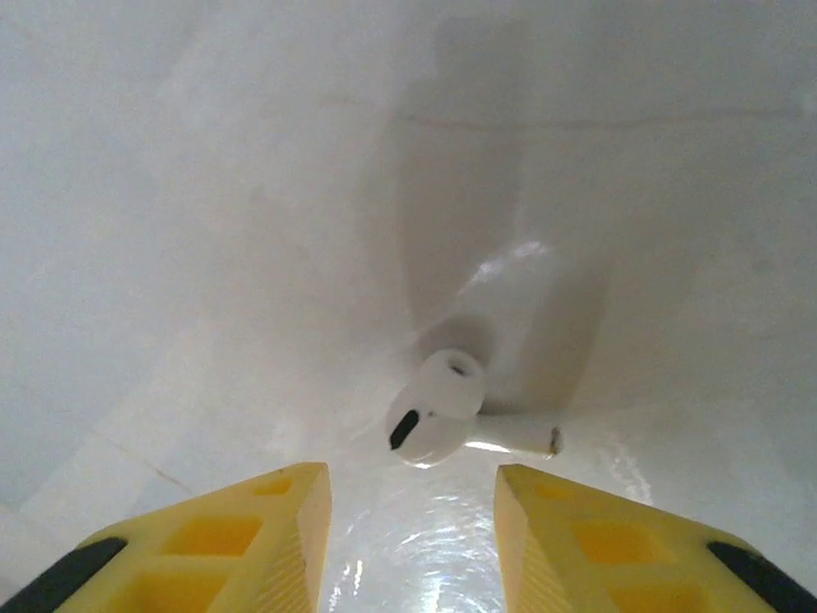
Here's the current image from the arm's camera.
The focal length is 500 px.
**Question:** in the cam frame, jaws up or down toward the white stemmed earbud near (441, 411)
**Answer:** up

**Question:** What side-to-side motion aligns the claw with the white stemmed earbud near (441, 411)? Give it in mm.
**Answer:** right: 5

